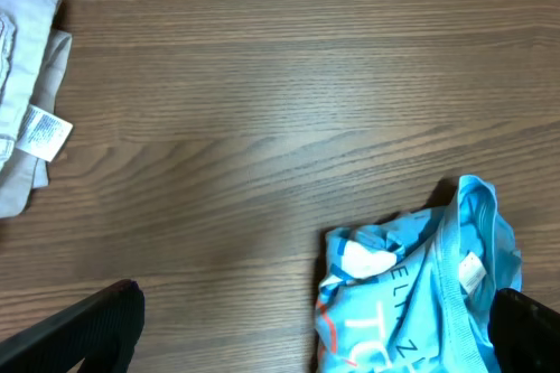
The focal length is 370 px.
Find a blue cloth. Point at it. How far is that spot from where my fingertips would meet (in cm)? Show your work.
Where the fingertips would meet: at (315, 300), depth: about 9.5 cm
Blue cloth: at (401, 320), depth: about 33.5 cm
Ahead = object depth - fingertip depth = 33.5 - 9.5 = 24.0 cm
Right of the fingertips: about 7.7 cm
Down from the fingertips: about 10.4 cm
Distance = sqrt(ahead^2 + right^2 + down^2) = sqrt(24.0^2 + 7.7^2 + 10.4^2) = 27.3 cm
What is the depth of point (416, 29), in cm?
38.0
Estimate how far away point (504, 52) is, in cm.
39.8
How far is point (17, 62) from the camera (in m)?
0.277
